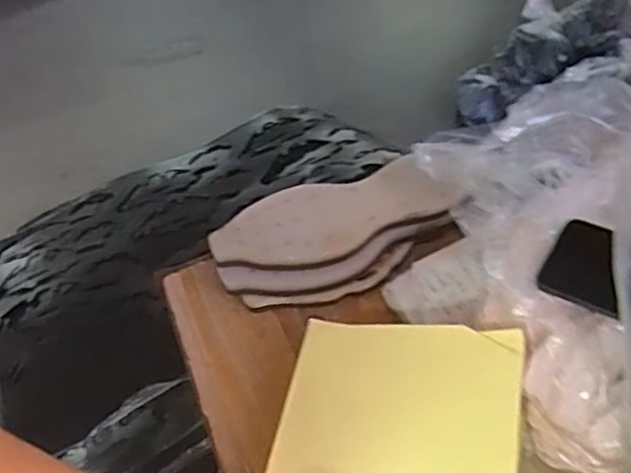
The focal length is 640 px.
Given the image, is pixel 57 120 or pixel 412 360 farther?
pixel 57 120

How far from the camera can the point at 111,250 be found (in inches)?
48.63

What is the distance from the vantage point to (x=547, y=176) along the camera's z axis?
1.865 ft

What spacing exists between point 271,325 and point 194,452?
50.3cm

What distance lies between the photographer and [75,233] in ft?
4.164

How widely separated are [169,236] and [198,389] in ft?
2.135

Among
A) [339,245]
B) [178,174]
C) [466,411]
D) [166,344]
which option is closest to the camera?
[466,411]

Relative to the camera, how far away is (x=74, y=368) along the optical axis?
1.054 m

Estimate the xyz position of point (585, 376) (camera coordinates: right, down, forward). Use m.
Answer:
(0.196, 0.101, 0.460)

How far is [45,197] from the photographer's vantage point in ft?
6.570

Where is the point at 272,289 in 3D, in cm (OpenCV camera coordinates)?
(-4.4, 5.4, 65.9)

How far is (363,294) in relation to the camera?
672 mm

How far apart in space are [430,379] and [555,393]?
0.095 meters

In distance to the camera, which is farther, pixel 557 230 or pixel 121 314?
pixel 121 314

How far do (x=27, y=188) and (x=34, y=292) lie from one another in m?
0.980

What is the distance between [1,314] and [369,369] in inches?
33.45

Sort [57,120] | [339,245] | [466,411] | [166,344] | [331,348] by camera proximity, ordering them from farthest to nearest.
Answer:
[57,120], [166,344], [339,245], [331,348], [466,411]

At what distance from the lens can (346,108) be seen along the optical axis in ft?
6.839

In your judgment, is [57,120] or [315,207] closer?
[315,207]

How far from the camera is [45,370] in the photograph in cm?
105.9

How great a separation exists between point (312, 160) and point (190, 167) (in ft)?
0.868

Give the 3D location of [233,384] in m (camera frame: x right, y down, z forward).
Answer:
(-0.080, 0.146, 0.630)

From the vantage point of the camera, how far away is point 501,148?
601mm
